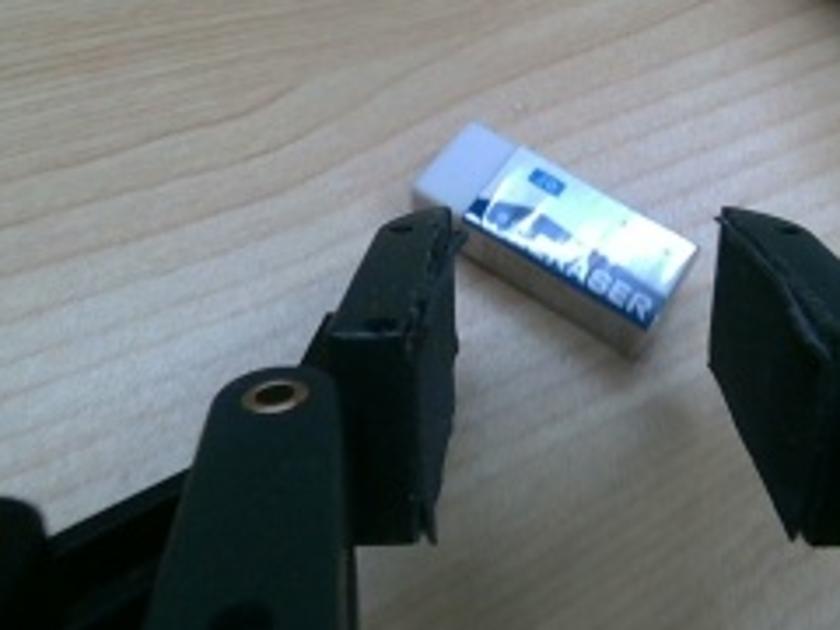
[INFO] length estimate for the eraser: 42 mm
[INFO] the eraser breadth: 19 mm
